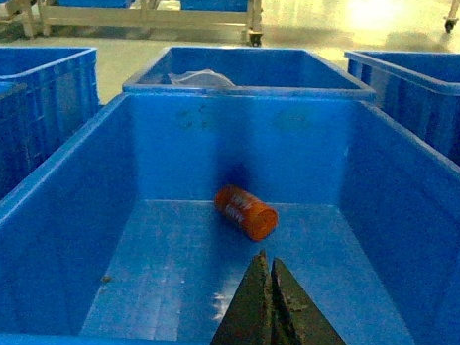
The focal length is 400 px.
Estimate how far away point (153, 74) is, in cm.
69.4
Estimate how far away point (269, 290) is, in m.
0.086
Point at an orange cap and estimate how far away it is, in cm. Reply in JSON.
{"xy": [245, 212], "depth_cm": 49.6}
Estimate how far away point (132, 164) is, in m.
0.541
